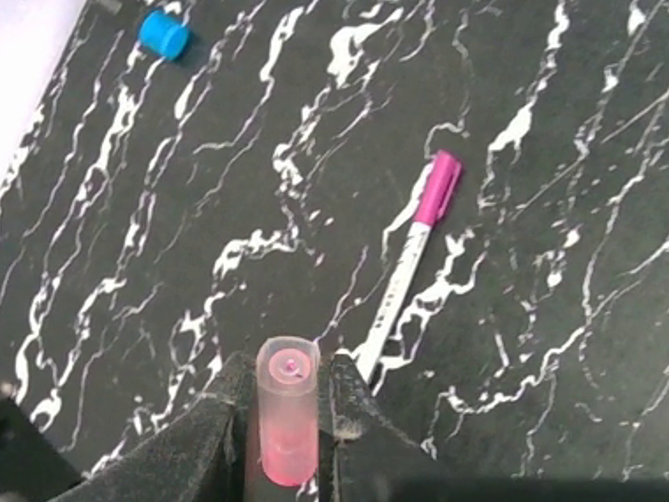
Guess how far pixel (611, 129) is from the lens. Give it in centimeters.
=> 38.7 cm.
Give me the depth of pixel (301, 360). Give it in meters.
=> 0.133 m.
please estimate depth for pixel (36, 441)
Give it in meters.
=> 0.214 m.
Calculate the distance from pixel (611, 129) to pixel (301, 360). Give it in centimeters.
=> 30.3 cm.
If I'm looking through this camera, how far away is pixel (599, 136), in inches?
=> 15.3 in.
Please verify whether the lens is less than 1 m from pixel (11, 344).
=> Yes.
